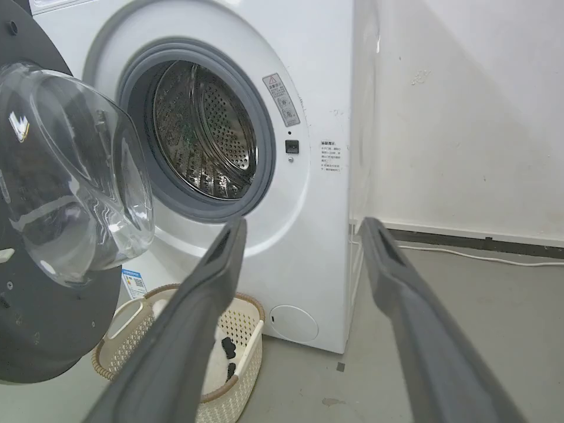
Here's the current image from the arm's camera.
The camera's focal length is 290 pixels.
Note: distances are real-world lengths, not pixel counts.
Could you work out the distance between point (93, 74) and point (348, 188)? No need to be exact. around 52 cm
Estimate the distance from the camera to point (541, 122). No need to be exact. around 72 cm
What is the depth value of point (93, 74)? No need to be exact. around 55 cm
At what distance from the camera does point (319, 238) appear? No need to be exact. around 50 cm
